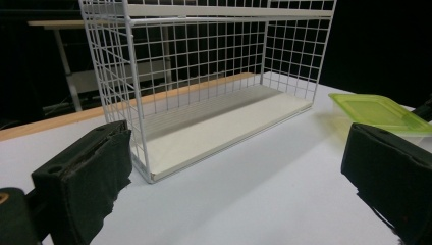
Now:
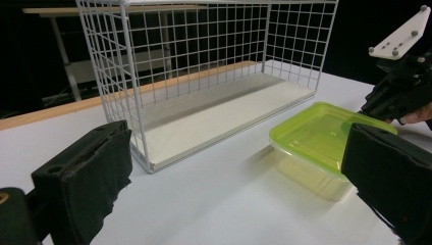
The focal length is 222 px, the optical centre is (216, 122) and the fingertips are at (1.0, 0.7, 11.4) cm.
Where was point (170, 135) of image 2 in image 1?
[171, 145]
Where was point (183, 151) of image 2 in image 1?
[184, 161]
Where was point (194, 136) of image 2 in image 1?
[194, 146]
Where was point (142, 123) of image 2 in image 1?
[143, 133]
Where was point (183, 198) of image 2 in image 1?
[183, 207]
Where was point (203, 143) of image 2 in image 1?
[203, 153]
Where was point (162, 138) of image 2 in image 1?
[163, 148]
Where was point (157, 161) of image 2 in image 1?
[157, 171]
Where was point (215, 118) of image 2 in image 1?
[215, 129]
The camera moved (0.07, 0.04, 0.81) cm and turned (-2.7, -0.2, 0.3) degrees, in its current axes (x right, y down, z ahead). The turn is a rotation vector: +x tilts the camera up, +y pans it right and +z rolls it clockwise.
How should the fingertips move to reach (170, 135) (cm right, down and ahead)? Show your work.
Match in image 1: (171, 145)
Lens distortion: small
With the camera's turn undone = (171, 145) rotated by (2.7, 0.2, -0.3) degrees = (172, 135)
Shift in x = 172 - 170 = 2 px, too small to triangulate
Estimated depth ≈ 32.6 cm
Right of the camera = (x - centre x) × depth / focal length = (170 - 216) × 32.6 / 222 = -6.8 cm
Down from the camera = (y - centre y) × depth / focal length = (135 - 122) × 32.6 / 222 = 1.9 cm
Offset = (right, down, depth) - fingertips = (-6.8, 1.9, 32.6) - (1.0, 0.7, 11.4) = (-7.8, 1.2, 21.2) cm
Between the fingers? no
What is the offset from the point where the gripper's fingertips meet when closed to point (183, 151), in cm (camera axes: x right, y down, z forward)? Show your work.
Match in image 1: (184, 161)
Lens distortion: small
With the camera's turn undone = (184, 161) rotated by (2.7, 0.2, -0.3) degrees = (185, 150)
Shift in x = 185 - 183 = 2 px, too small to triangulate
Estimated depth ≈ 29.5 cm
Right of the camera = (x - centre x) × depth / focal length = (183 - 216) × 29.5 / 222 = -4.4 cm
Down from the camera = (y - centre y) × depth / focal length = (151 - 122) × 29.5 / 222 = 3.9 cm
Offset = (right, down, depth) - fingertips = (-4.4, 3.9, 29.5) - (1.0, 0.7, 11.4) = (-5.4, 3.2, 18.1) cm
Between the fingers? no
